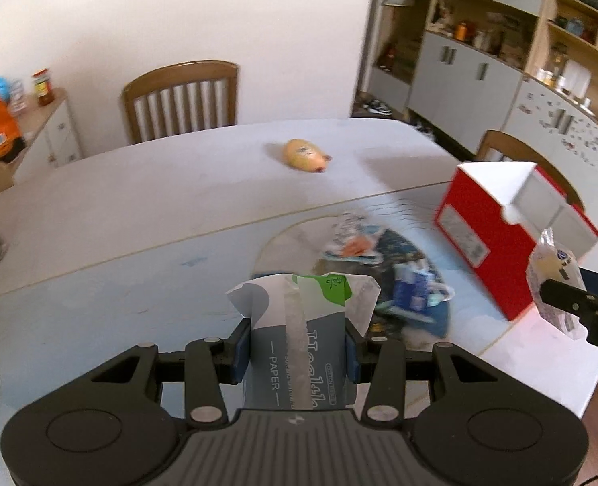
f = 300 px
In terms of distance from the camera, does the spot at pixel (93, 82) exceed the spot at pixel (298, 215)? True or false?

true

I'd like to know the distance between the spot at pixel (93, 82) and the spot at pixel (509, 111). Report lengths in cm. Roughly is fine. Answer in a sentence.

A string stretched from the spot at pixel (93, 82) to the spot at pixel (509, 111) would measure 231 cm.

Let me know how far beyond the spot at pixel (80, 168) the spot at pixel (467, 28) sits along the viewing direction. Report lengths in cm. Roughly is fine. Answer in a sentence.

The depth gap between the spot at pixel (80, 168) and the farther spot at pixel (467, 28) is 118 cm.

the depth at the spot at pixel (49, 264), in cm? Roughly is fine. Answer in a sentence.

The distance from the camera to the spot at pixel (49, 264) is 29 cm.

